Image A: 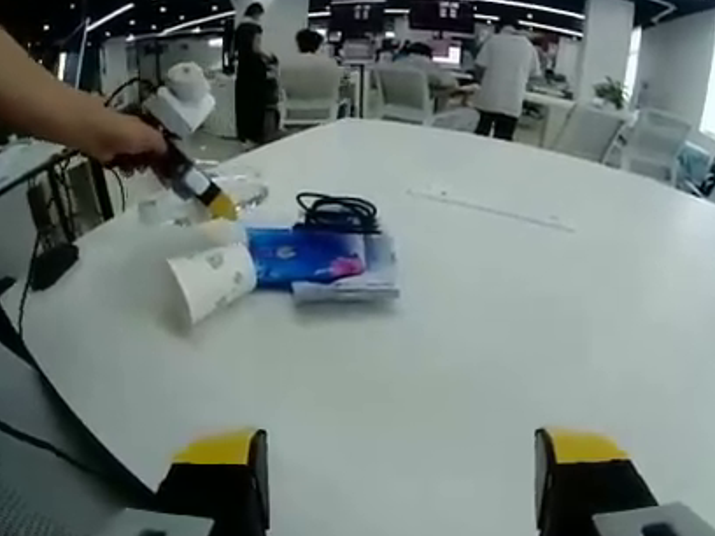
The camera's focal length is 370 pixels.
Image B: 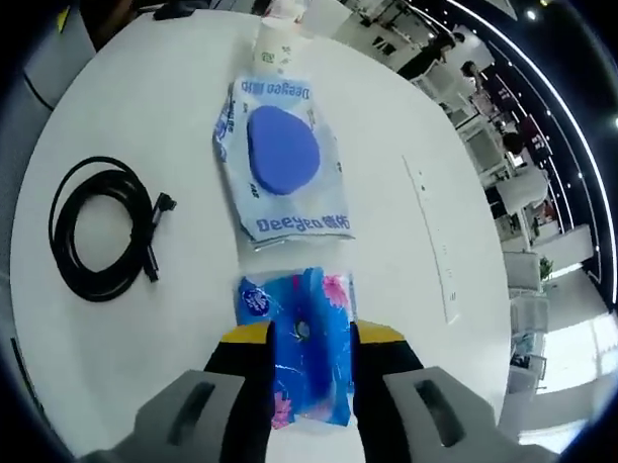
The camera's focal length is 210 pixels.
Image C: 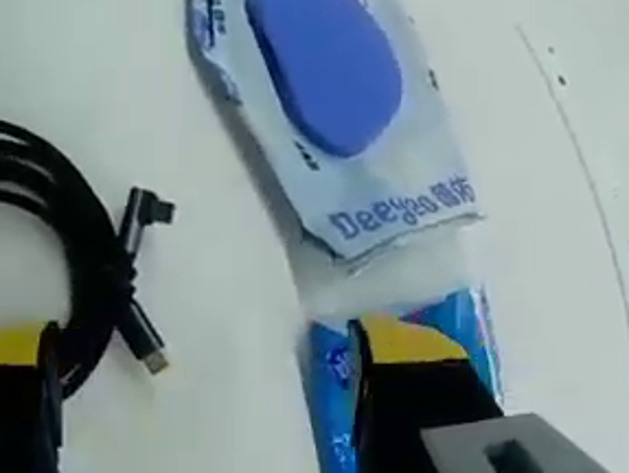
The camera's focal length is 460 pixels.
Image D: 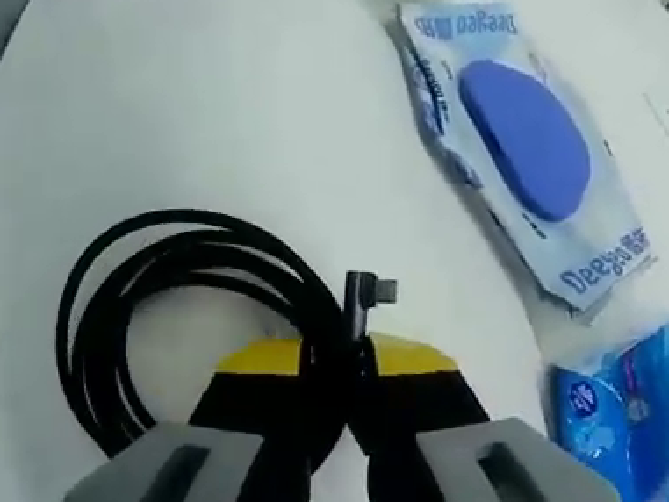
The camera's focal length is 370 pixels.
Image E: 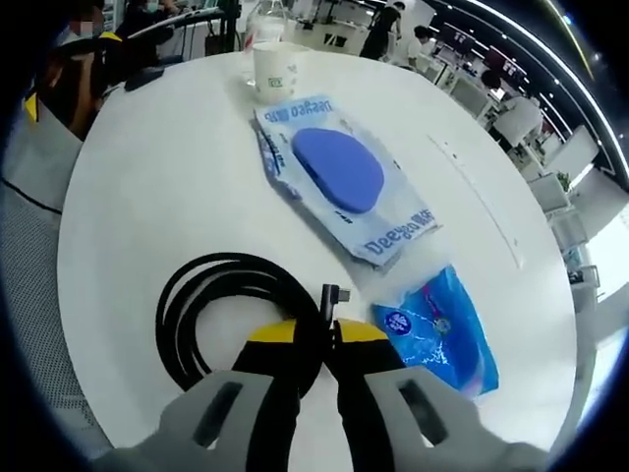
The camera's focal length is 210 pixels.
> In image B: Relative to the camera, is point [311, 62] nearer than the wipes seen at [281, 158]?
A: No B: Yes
A
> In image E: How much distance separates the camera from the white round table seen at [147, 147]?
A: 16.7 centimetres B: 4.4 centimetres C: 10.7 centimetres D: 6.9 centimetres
A
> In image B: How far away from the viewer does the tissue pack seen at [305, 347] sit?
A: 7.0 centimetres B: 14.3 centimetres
B
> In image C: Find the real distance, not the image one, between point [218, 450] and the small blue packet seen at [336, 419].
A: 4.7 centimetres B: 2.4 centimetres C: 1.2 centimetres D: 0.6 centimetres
A
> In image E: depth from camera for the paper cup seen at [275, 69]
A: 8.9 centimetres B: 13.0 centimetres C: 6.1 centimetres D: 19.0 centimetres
D
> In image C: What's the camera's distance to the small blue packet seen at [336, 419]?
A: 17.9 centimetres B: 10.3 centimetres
A
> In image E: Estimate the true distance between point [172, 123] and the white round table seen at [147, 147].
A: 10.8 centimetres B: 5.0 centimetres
B
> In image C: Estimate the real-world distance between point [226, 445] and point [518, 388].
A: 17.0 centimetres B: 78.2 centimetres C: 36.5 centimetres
A
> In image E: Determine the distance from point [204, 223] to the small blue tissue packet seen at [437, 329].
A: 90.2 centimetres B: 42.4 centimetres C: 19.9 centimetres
C
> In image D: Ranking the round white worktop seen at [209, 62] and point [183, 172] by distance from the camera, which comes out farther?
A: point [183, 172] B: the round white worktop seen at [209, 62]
B
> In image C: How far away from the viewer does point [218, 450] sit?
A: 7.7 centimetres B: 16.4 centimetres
B
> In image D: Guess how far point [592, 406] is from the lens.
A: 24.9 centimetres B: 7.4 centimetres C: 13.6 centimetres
C
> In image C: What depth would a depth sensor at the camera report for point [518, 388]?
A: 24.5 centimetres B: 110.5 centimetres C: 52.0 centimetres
A
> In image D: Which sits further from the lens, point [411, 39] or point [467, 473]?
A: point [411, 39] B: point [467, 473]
A
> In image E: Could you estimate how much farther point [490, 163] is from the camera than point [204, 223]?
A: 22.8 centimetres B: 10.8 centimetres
A
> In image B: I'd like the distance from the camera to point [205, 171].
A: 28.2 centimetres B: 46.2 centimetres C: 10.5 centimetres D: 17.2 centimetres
D
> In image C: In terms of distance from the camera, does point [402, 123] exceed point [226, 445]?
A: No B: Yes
B
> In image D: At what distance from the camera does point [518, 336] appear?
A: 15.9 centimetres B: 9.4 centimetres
A
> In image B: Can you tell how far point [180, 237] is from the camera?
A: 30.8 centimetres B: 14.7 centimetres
B
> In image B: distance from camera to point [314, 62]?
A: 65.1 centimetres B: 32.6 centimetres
B
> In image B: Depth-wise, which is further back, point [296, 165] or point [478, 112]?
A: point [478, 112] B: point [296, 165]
A
